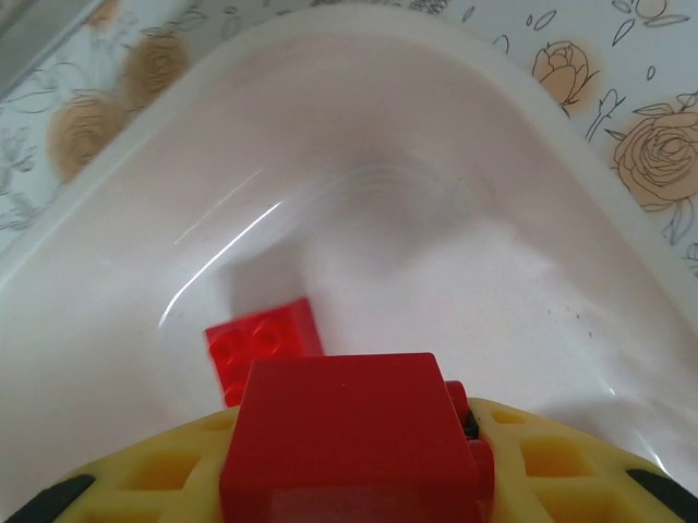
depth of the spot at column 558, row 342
Maybe 13.0 centimeters.
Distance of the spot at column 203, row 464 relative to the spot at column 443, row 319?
Approximately 9.1 centimeters.
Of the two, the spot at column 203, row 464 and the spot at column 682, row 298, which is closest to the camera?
The spot at column 203, row 464 is closer.
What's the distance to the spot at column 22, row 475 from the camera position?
Looks like 11.3 centimeters.
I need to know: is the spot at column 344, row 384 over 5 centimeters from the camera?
Yes
